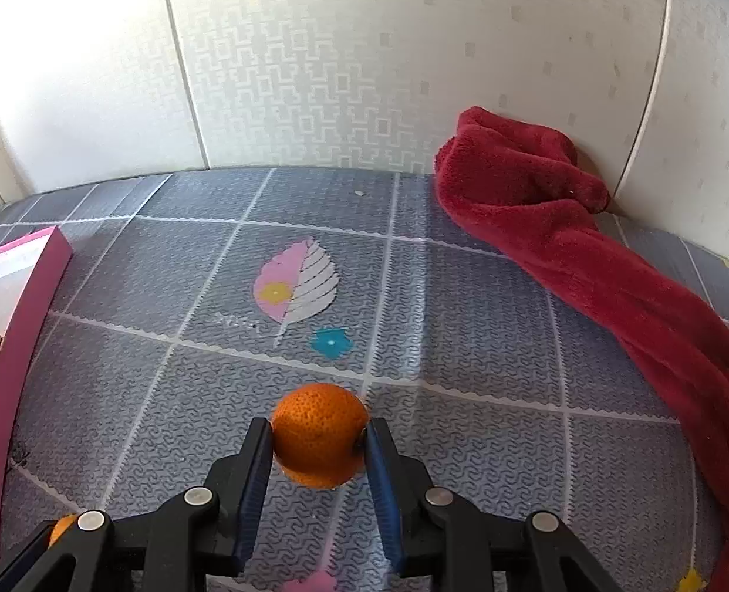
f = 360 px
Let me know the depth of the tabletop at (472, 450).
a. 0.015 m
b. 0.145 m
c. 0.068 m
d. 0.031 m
b
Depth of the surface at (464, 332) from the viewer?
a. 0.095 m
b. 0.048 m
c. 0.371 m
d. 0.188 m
d
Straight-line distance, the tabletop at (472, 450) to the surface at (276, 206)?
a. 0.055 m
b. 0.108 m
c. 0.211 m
c
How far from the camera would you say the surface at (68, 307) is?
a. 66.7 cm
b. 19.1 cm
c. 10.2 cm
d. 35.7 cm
b
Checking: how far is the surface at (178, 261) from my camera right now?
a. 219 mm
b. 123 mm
a
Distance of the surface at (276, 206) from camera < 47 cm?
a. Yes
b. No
a
